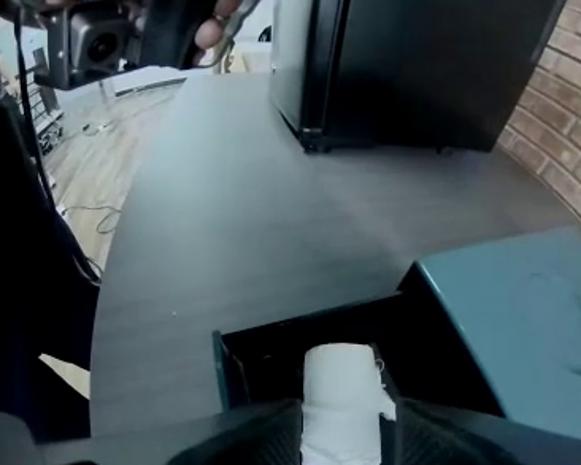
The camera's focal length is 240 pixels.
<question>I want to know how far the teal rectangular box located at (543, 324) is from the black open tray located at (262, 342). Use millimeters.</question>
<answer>178 millimeters</answer>
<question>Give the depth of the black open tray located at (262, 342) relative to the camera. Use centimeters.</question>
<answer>13.3 centimeters</answer>
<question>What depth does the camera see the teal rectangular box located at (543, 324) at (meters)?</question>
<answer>0.087 meters</answer>
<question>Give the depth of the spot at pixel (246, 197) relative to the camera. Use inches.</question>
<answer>10.9 inches</answer>
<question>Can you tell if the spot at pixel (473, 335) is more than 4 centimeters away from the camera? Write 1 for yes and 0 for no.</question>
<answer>1</answer>
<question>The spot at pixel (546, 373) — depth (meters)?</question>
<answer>0.067 meters</answer>
